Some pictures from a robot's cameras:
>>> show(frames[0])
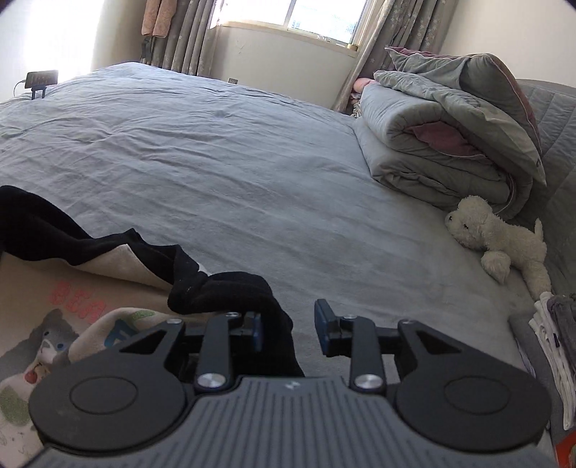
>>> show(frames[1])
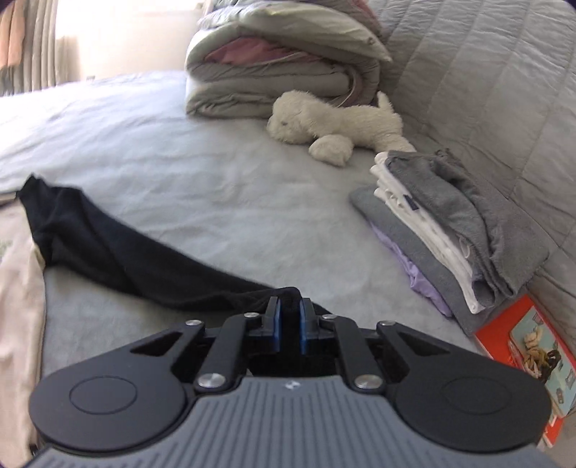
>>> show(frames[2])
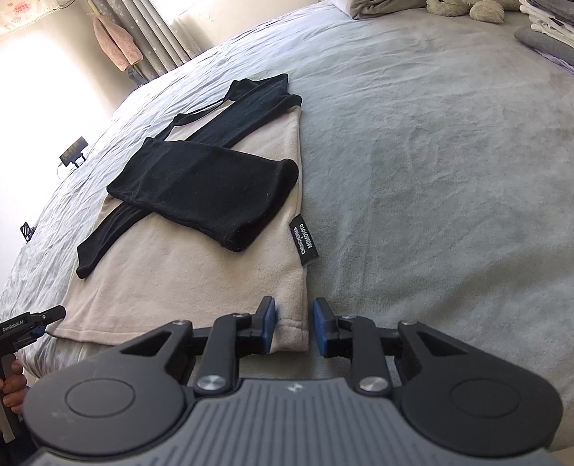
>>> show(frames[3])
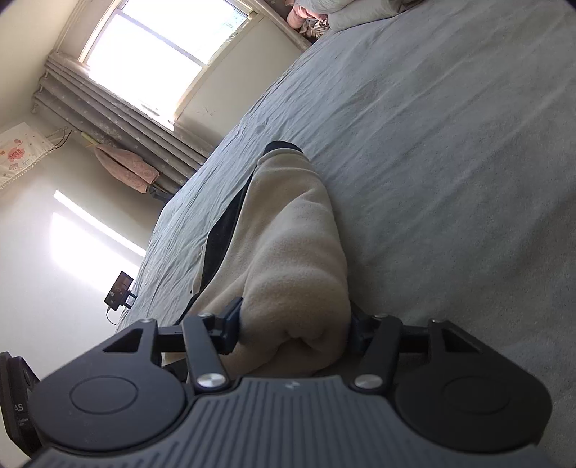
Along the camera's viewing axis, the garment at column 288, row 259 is 12.5 centimetres out.
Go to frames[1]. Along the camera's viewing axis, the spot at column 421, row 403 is 4.6 centimetres out.
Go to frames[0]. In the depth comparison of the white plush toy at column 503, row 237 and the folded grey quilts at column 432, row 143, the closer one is the white plush toy.
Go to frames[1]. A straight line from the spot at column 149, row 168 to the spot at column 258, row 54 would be 37.8 centimetres long.
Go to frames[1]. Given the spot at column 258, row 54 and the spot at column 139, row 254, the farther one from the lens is the spot at column 258, row 54.
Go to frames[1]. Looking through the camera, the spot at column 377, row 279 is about 28.4 centimetres away.
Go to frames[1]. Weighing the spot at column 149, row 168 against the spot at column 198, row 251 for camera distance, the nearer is the spot at column 198, row 251.
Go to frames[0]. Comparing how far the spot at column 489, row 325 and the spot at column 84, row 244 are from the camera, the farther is the spot at column 489, row 325.
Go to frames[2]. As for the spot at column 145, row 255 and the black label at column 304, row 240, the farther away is the spot at column 145, row 255.
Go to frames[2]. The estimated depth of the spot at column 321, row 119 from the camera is 28.4 centimetres.
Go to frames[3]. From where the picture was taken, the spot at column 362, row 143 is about 26.1 centimetres away.
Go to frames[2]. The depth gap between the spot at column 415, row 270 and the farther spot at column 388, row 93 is 12.9 centimetres.
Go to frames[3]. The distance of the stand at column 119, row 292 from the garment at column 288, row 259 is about 109.7 centimetres.
